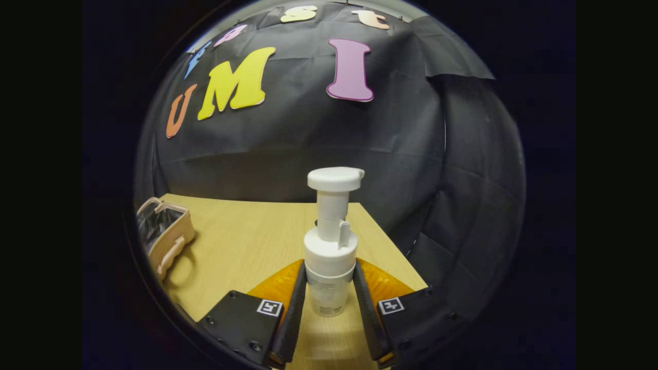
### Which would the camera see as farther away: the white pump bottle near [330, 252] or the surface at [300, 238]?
It would be the surface at [300, 238].

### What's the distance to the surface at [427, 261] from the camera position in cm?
Approximately 72.4 cm.

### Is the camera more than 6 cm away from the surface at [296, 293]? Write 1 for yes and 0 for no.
1

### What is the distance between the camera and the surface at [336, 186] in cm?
I'd say 9.2 cm.

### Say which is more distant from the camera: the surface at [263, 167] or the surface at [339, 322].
The surface at [263, 167] is further.

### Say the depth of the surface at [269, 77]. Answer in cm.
That's 47.7 cm.

